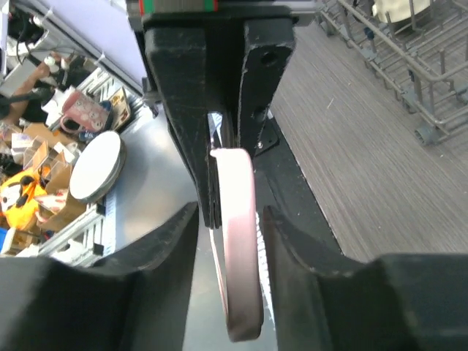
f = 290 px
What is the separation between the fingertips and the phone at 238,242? The phone at 238,242 is 0.049 m away.
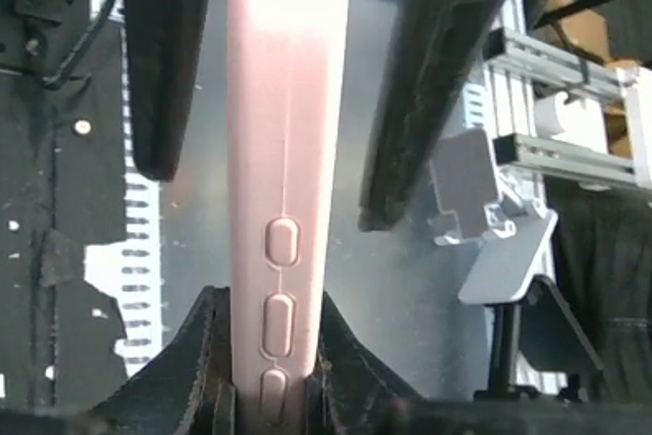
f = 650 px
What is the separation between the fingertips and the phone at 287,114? The phone at 287,114 is 0.087 m away.
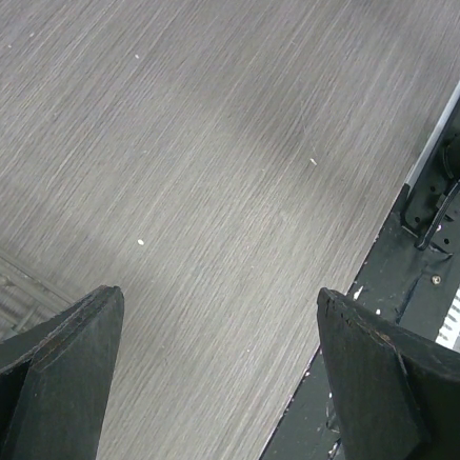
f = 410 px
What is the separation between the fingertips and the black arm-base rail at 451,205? The black arm-base rail at 451,205 is 0.364 m away.
